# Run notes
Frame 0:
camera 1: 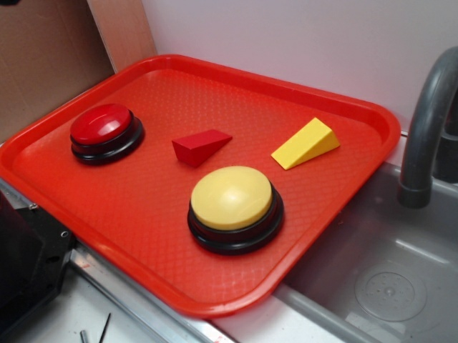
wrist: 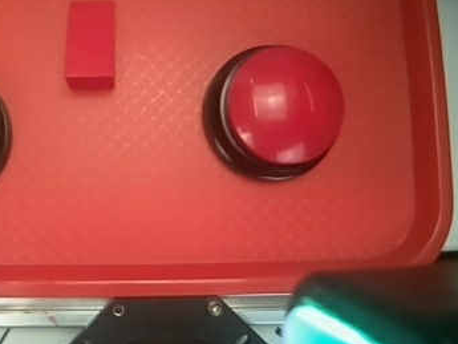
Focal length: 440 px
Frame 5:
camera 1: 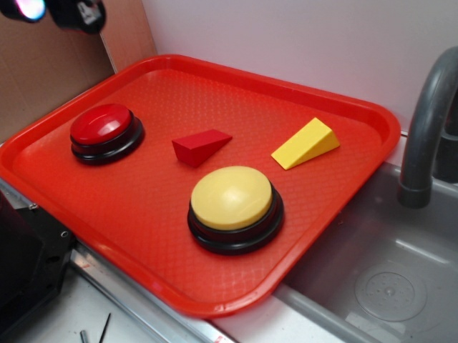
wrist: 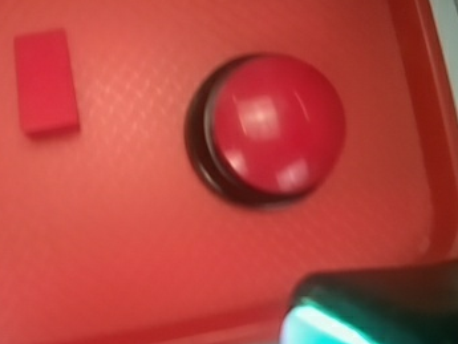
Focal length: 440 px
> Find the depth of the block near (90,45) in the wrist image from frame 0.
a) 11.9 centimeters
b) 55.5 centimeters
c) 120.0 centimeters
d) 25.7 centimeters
d)
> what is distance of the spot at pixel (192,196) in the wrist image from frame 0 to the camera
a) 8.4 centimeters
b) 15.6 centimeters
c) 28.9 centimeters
c)
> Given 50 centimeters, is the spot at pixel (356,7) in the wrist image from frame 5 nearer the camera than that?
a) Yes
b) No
a)
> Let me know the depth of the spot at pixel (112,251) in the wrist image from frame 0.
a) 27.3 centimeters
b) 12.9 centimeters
a)
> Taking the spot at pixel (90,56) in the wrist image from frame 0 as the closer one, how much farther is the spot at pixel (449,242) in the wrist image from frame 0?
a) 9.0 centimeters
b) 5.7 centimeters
a)
